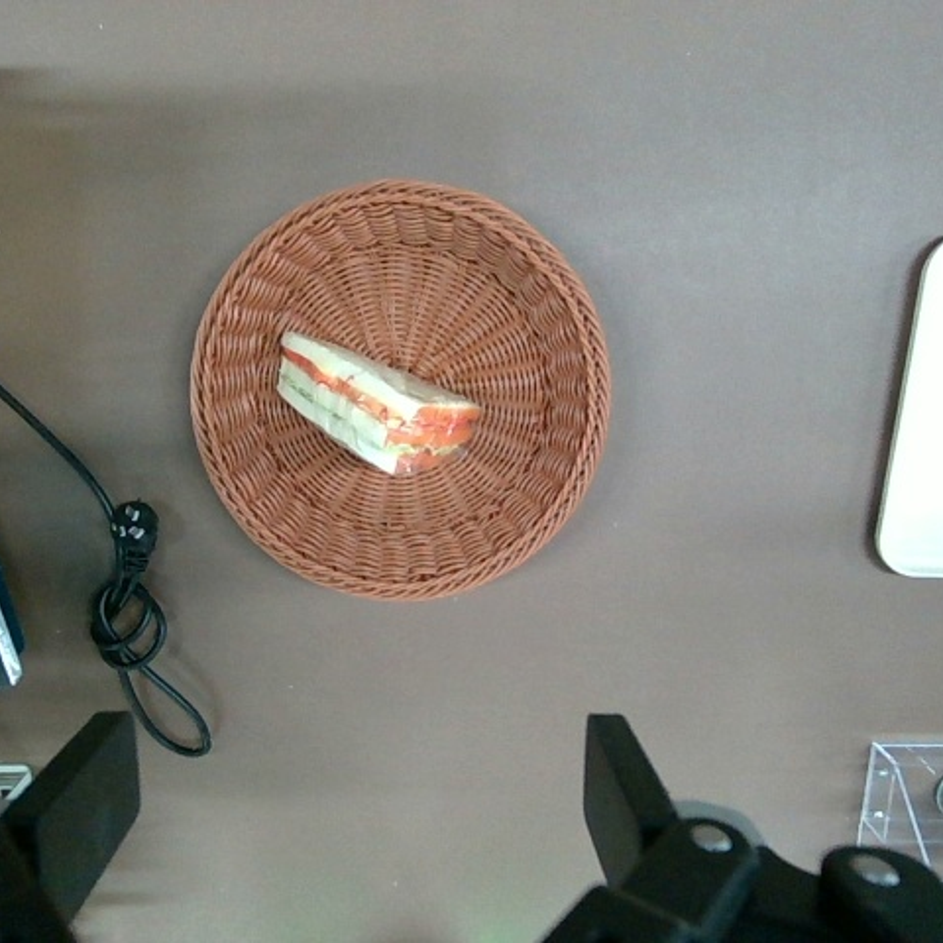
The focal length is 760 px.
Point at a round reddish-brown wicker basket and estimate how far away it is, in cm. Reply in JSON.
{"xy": [537, 295], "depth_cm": 53.5}
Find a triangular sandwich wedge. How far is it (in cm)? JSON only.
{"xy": [374, 403], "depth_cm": 47.2}
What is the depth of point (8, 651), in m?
0.541
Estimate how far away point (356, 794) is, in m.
0.665
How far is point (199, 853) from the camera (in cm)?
68.0
